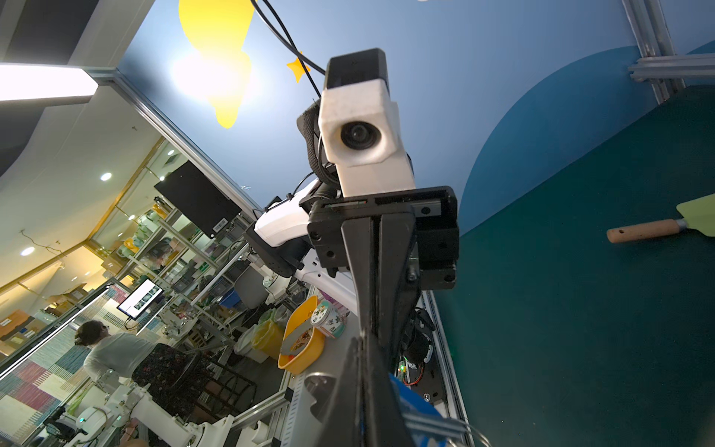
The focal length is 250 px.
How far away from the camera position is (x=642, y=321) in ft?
1.164

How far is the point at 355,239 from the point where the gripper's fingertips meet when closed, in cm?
5.9

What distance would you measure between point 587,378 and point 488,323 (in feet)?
0.535

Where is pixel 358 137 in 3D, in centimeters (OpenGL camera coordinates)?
(-0.1, 2.9, -11.9)

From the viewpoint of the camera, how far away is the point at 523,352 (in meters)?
0.428

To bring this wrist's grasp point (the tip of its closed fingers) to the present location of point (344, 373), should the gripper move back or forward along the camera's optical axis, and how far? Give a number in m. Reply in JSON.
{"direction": "back", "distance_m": 0.022}

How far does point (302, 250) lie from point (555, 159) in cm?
67.2

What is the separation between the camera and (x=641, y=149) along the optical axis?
535 millimetres

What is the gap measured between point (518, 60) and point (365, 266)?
0.699 metres

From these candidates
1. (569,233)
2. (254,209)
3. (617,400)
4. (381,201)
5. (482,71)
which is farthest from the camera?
(254,209)

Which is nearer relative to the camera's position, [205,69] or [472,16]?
[472,16]

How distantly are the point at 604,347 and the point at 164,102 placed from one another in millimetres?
1036

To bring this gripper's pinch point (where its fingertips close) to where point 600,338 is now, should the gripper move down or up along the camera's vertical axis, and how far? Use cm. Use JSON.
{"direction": "down", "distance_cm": 13.8}

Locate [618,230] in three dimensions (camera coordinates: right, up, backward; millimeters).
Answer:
(434, -43, -421)

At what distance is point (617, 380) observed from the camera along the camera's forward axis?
1.091 ft

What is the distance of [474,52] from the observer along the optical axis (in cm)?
60.1

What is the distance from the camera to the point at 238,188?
76.6cm

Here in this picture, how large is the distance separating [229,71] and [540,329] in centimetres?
85.2

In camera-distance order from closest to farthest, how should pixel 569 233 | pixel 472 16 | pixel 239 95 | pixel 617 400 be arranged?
pixel 617 400, pixel 569 233, pixel 472 16, pixel 239 95

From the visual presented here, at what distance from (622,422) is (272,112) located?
0.819 metres

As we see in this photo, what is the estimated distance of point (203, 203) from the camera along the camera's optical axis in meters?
0.845

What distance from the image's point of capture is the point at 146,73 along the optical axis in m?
0.648

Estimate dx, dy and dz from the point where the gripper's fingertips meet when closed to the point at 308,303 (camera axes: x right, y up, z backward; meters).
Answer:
(-0.202, -0.314, -0.888)

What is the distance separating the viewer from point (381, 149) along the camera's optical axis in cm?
11.9

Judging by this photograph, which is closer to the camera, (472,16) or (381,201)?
(381,201)

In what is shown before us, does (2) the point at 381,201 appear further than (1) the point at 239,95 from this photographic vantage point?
No

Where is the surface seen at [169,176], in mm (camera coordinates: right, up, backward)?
(-606, 82, -795)
